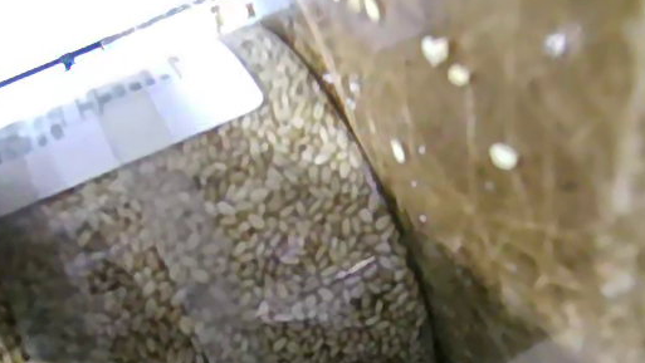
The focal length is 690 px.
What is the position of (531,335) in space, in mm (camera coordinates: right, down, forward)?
(24, 18, 79)

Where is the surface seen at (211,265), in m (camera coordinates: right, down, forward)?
(-0.016, 0.012, 0.100)

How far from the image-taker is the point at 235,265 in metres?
0.102

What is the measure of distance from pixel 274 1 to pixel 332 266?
0.045 meters

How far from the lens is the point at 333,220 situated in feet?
0.348

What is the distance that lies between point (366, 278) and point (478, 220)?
30 millimetres

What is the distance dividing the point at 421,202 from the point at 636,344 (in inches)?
1.50

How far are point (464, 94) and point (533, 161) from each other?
0.036 feet

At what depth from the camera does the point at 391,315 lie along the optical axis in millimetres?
106

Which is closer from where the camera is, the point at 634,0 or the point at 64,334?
the point at 634,0

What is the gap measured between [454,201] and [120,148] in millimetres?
49

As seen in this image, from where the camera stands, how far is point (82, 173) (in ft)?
0.316

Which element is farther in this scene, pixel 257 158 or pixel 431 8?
pixel 257 158

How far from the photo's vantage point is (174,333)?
0.093 metres

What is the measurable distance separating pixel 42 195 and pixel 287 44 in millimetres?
47

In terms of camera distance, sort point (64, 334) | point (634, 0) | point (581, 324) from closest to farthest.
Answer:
point (634, 0) → point (581, 324) → point (64, 334)

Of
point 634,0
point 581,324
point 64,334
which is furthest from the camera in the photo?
point 64,334

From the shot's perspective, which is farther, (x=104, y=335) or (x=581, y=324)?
(x=104, y=335)

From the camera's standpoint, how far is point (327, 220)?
0.347ft

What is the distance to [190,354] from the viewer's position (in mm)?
94

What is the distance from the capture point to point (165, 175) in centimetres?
10.2

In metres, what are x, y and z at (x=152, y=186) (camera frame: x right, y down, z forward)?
(-0.025, 0.001, 0.100)

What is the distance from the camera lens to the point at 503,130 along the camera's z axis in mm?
68
